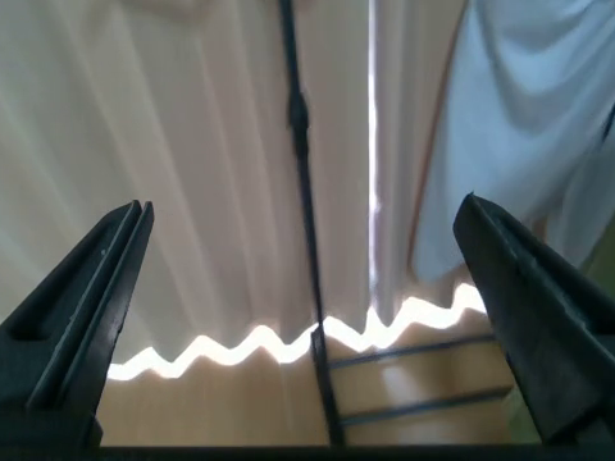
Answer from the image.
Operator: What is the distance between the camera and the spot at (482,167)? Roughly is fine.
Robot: 84 cm.
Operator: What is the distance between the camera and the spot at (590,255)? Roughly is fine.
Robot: 83 cm.
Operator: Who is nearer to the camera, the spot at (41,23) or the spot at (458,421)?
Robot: The spot at (41,23).
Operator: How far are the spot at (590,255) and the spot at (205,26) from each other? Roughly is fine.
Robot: 80 cm.
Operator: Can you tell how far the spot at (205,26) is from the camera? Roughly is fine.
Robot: 69 cm.
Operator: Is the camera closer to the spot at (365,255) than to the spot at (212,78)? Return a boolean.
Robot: False
